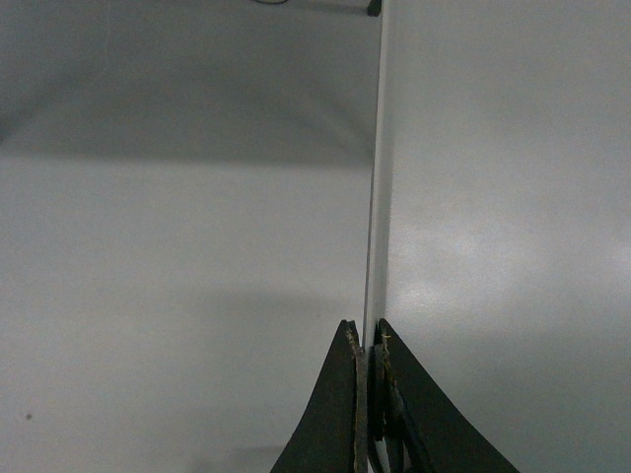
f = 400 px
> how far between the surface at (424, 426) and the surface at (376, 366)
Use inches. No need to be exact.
1
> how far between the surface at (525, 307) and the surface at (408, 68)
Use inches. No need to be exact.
4
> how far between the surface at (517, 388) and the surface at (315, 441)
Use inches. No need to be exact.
3
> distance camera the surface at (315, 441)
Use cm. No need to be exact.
6
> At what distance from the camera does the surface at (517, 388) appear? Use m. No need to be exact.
0.11
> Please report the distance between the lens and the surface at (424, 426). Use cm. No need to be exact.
7
